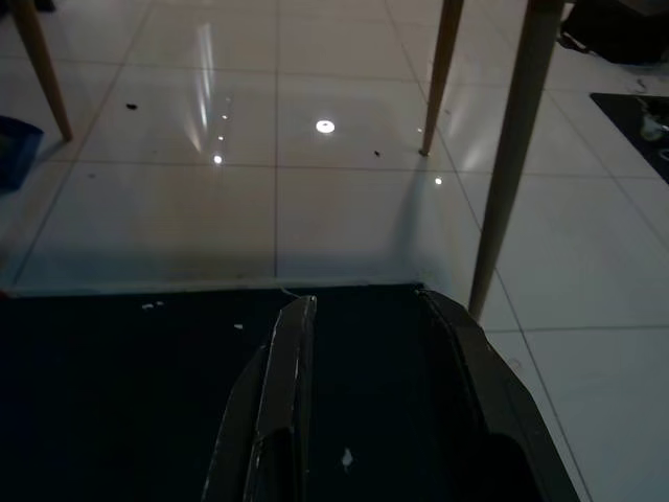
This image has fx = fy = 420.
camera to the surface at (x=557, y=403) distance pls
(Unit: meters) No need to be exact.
0.83

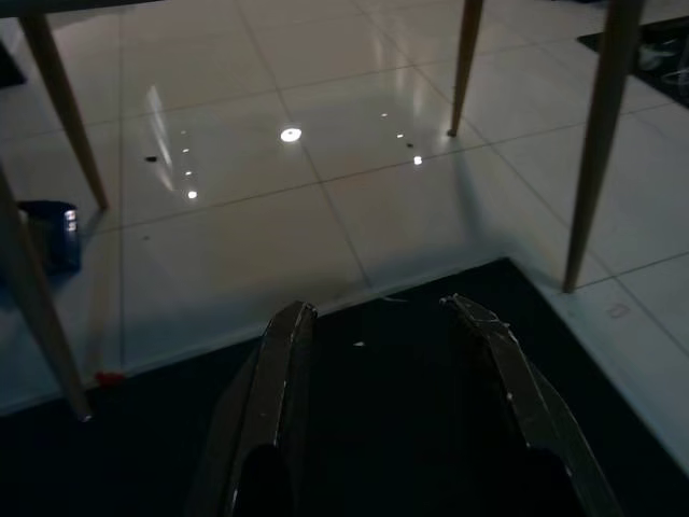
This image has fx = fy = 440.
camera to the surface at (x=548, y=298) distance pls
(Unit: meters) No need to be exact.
0.95

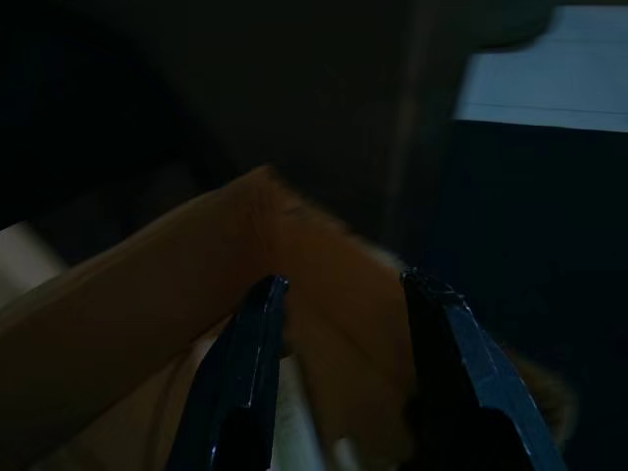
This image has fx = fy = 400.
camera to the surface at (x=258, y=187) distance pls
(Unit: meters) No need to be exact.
0.37

